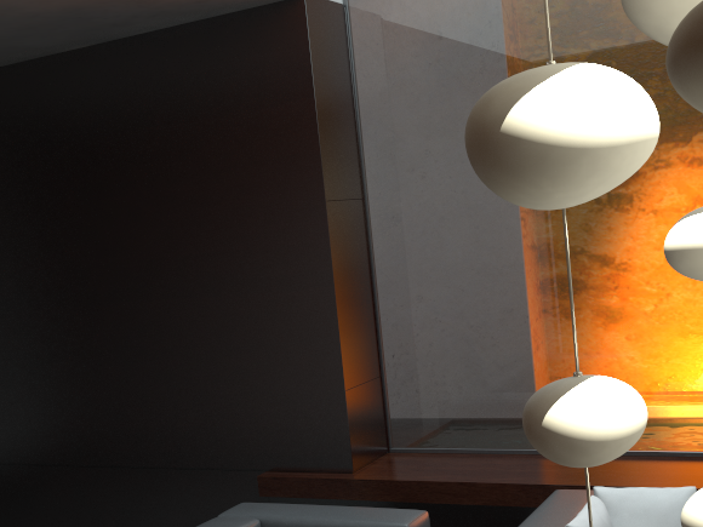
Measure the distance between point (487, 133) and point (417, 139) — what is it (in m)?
5.02

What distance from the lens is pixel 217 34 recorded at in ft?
18.3

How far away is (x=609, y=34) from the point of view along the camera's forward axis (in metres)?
5.23

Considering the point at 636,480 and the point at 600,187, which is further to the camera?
the point at 636,480

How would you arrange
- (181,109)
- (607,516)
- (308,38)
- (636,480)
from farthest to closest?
(181,109) > (308,38) > (636,480) > (607,516)

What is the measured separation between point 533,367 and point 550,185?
16.1 feet

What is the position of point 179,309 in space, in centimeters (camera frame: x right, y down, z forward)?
(-94, 25, 581)

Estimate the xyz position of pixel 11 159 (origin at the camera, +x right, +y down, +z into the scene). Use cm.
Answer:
(-201, -62, 624)

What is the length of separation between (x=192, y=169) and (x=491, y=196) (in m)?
1.57

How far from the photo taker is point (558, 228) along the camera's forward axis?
17.7 feet

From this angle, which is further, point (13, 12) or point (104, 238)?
point (104, 238)

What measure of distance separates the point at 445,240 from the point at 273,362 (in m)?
1.10

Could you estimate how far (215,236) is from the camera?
18.6 feet

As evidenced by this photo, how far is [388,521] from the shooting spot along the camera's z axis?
431cm

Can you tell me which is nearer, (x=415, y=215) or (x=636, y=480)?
(x=636, y=480)

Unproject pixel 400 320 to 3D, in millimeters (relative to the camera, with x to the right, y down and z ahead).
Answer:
(259, 306, 5787)

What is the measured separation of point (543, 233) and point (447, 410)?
1.06 metres

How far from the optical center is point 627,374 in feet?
17.4

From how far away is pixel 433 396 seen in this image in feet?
18.8

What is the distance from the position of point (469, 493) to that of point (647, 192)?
164 centimetres

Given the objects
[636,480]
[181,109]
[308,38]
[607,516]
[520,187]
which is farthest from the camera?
[181,109]

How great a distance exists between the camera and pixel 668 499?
4110mm

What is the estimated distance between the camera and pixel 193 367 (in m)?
5.81
